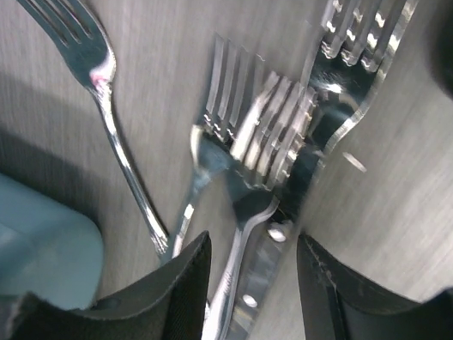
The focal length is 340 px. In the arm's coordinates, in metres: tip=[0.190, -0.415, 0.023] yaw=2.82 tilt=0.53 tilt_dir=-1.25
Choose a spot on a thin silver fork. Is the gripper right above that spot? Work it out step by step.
Thin silver fork: pixel (70, 25)
Spot straight below the gripper: (257, 236)
Offset right in the image ≈ -0.082 m
Offset up in the image ≈ 0.084 m
Image right, in the arm's axes = (cos(yaw), sin(yaw)) = (cos(2.82), sin(2.82)) = (-0.949, 0.316)
Image up, in the arm's axes = (-sin(yaw), cos(yaw)) = (-0.316, -0.949)
Move = offset right * image right + offset up * image up = -0.082 * (-0.949, 0.316) + 0.084 * (-0.316, -0.949) = (0.051, -0.106) m
Goal = tip + move = (0.190, -0.415) + (0.051, -0.106) = (0.241, -0.521) m
Distance to move = sqrt(0.051^2 + (-0.106)^2) = 0.118 m
Lined up (within 0.02 m)? 0.118 >= 0.02, so no
